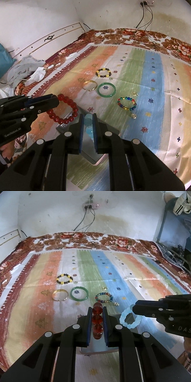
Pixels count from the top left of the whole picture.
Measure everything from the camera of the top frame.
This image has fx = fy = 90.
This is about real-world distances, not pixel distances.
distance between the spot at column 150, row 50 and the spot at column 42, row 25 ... 112.8 centimetres
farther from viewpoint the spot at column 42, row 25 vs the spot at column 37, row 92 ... the spot at column 42, row 25
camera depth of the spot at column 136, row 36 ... 73.0 centimetres
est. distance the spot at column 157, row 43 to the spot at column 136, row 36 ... 24.2 centimetres
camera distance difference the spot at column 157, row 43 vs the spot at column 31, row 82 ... 11.6 centimetres
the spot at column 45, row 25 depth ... 69.1 centimetres
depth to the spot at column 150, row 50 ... 54.6 centimetres
